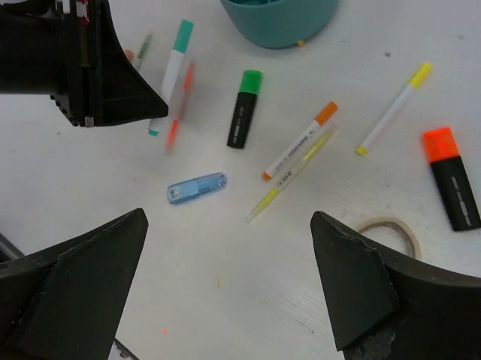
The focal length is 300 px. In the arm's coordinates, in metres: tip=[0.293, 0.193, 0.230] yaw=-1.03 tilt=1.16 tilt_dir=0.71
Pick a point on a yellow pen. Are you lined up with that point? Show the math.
Yellow pen: pixel (291, 174)
Spot straight below the gripper: (300, 239)
Offset right in the image ~ -0.005 m
Offset up in the image ~ 0.077 m
Image right, in the arm's axes = (cos(yaw), sin(yaw)) = (cos(-1.03), sin(-1.03)) = (0.515, -0.857)
Image up, in the arm's axes = (-sin(yaw), cos(yaw)) = (0.857, 0.515)
Move = offset right * image right + offset up * image up = -0.005 * (0.515, -0.857) + 0.077 * (0.857, 0.515) = (0.063, 0.044) m
Goal = tip + move = (0.293, 0.193) + (0.063, 0.044) = (0.356, 0.237) m
Length of the move = sqrt(0.063**2 + 0.044**2) = 0.077 m
Lined up (within 0.02 m)? 0.077 >= 0.02, so no
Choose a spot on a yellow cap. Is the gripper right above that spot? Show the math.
Yellow cap: pixel (418, 78)
Spot straight below the gripper: (300, 239)
Offset right in the image ~ 0.141 m
Offset up in the image ~ 0.173 m
Image right, in the arm's axes = (cos(yaw), sin(yaw)) = (cos(-1.03), sin(-1.03)) = (0.515, -0.857)
Image up, in the arm's axes = (-sin(yaw), cos(yaw)) = (0.857, 0.515)
Move = offset right * image right + offset up * image up = 0.141 * (0.515, -0.857) + 0.173 * (0.857, 0.515) = (0.221, -0.032) m
Goal = tip + move = (0.293, 0.193) + (0.221, -0.032) = (0.514, 0.161) m
Length of the move = sqrt(0.221**2 + (-0.032)**2) = 0.223 m
Lined up (within 0.02 m)? 0.223 >= 0.02, so no
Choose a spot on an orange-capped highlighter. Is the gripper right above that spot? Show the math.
Orange-capped highlighter: pixel (448, 170)
Spot straight below the gripper: (300, 239)
Offset right in the image ~ 0.153 m
Offset up in the image ~ 0.064 m
Image right, in the arm's axes = (cos(yaw), sin(yaw)) = (cos(-1.03), sin(-1.03)) = (0.515, -0.857)
Image up, in the arm's axes = (-sin(yaw), cos(yaw)) = (0.857, 0.515)
Move = offset right * image right + offset up * image up = 0.153 * (0.515, -0.857) + 0.064 * (0.857, 0.515) = (0.134, -0.098) m
Goal = tip + move = (0.293, 0.193) + (0.134, -0.098) = (0.427, 0.095) m
Length of the move = sqrt(0.134**2 + (-0.098)**2) = 0.166 m
Lined up (within 0.02 m)? 0.166 >= 0.02, so no
